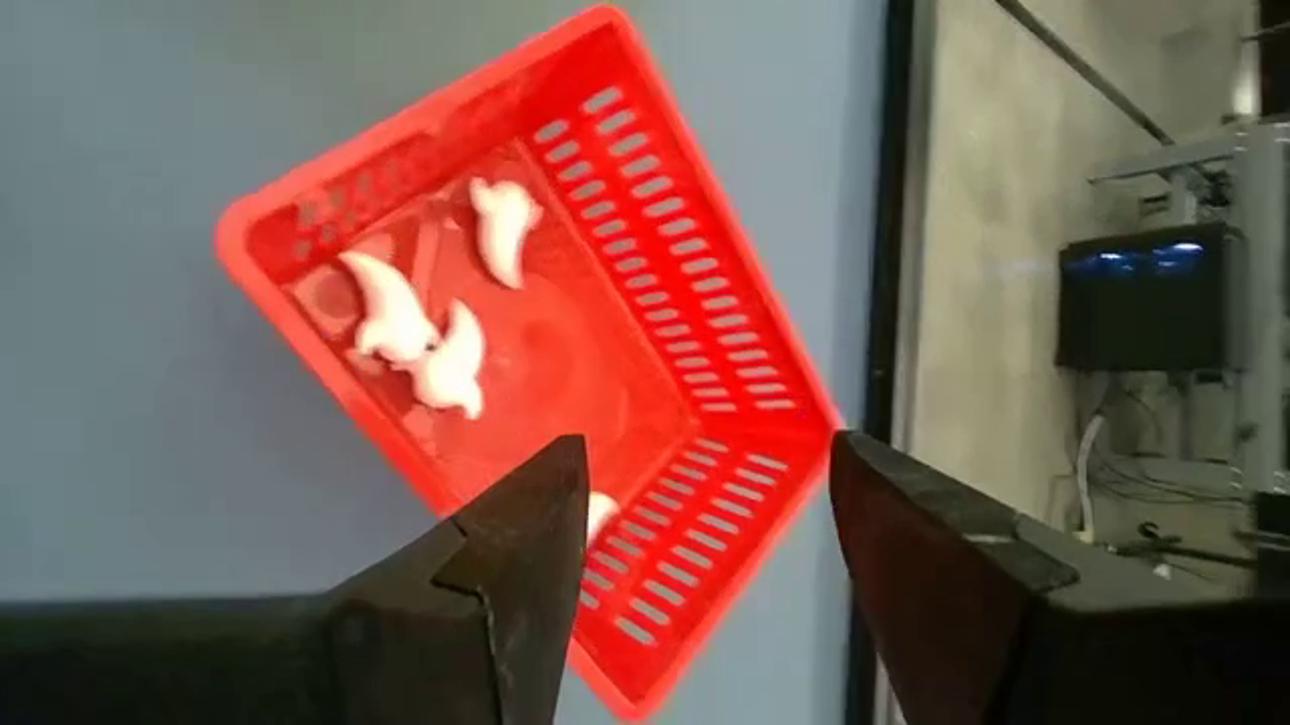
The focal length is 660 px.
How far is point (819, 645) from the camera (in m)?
0.298
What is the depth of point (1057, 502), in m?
2.130
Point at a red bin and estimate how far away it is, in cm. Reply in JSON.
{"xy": [529, 321], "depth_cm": 20.9}
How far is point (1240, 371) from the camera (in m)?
1.925
